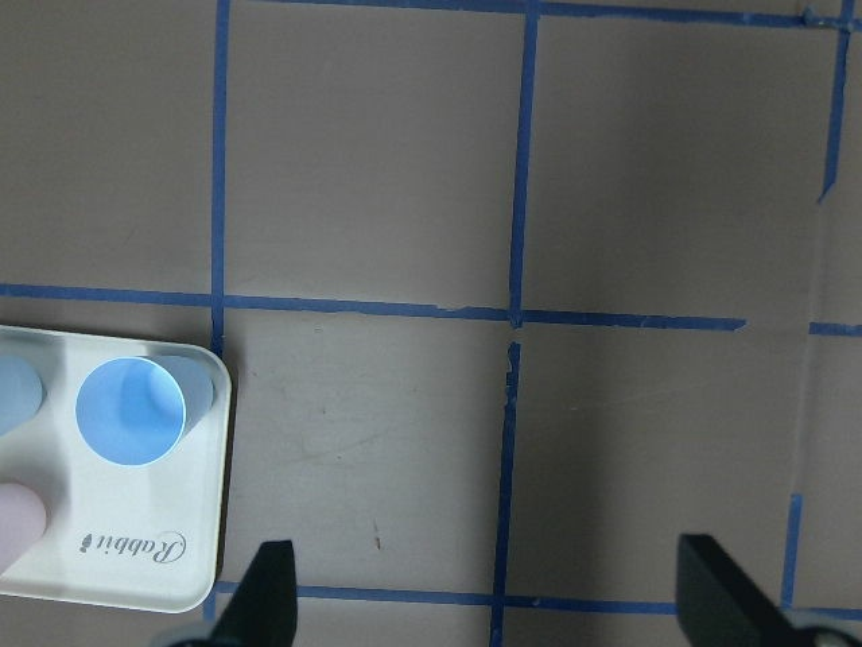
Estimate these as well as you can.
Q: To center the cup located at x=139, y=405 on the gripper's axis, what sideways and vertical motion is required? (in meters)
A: It's 0.246 m left and 0.041 m down.
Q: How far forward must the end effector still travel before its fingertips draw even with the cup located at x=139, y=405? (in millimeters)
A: Around 323 mm forward.
